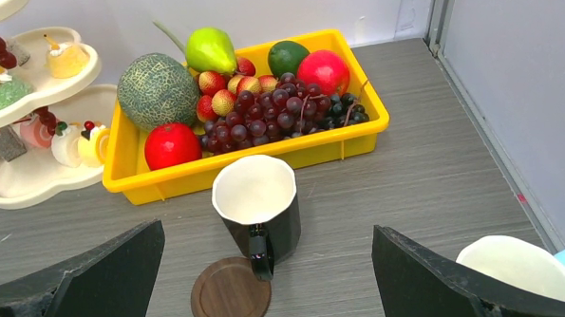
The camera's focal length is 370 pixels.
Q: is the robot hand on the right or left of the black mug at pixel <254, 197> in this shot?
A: Right
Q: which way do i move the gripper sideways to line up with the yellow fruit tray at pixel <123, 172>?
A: Left
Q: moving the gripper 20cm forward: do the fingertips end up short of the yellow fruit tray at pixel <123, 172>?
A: Yes
